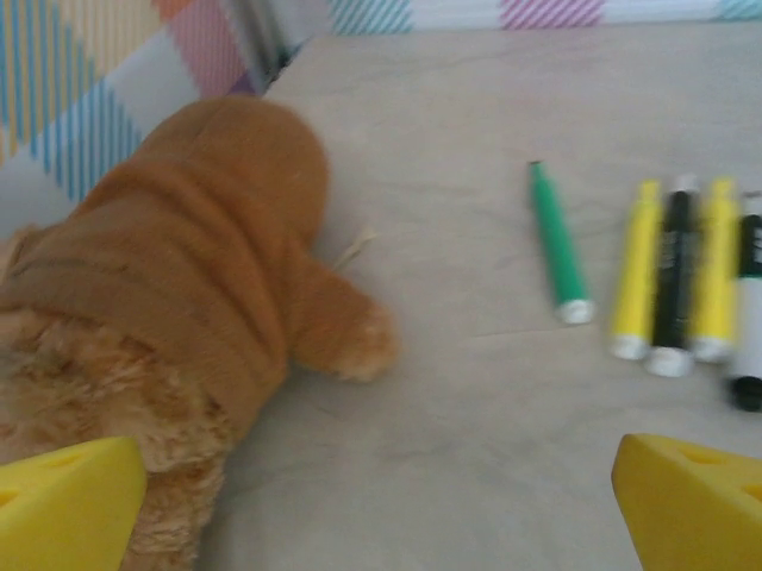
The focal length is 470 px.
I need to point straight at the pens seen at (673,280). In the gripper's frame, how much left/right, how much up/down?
Right 5.7 inches and down 0.9 inches
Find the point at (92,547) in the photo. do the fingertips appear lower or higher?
Higher
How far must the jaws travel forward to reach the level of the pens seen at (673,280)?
5.3 inches
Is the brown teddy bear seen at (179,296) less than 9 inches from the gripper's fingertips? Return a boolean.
True
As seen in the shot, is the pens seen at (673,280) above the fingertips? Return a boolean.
True
